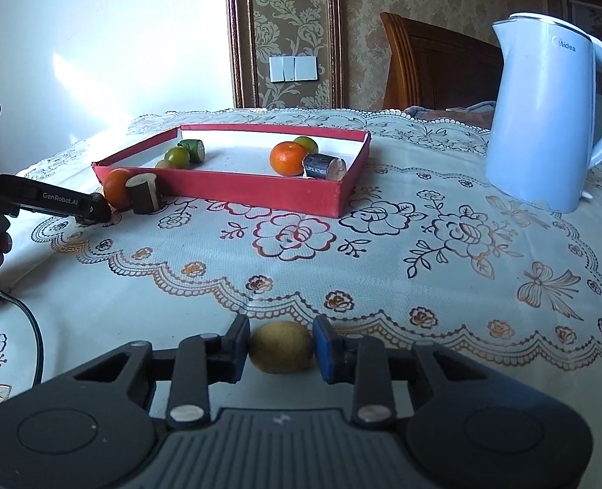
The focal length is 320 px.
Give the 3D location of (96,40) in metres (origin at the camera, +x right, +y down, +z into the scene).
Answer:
(-0.634, -0.651, 0.701)

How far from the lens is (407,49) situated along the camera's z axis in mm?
1048

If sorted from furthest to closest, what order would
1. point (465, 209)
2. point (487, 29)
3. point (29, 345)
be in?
point (487, 29), point (465, 209), point (29, 345)

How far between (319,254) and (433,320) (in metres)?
0.094

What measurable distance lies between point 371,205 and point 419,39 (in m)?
1.203

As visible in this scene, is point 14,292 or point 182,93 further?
point 182,93

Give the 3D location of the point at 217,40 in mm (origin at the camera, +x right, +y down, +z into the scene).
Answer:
(-258, -657, 850)

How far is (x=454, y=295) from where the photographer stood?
19.0 cm

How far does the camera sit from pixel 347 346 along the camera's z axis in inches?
3.82

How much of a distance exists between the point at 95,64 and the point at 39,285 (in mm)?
926

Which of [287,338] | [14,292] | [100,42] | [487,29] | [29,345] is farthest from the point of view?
[487,29]

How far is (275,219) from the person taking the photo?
27.5cm

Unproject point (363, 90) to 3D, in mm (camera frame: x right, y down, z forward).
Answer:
(259, -621, 1173)

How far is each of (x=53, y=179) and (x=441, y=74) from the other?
142.3cm

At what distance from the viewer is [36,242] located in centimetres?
25.3

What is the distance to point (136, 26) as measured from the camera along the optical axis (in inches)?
28.95

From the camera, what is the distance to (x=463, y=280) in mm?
201

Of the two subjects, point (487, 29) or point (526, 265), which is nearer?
point (526, 265)

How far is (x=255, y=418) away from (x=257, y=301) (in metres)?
0.138

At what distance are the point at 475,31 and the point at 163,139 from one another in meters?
1.737

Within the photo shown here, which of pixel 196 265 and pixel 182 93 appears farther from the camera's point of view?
pixel 182 93

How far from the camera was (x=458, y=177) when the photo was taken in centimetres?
35.3

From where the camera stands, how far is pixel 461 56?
119.3cm
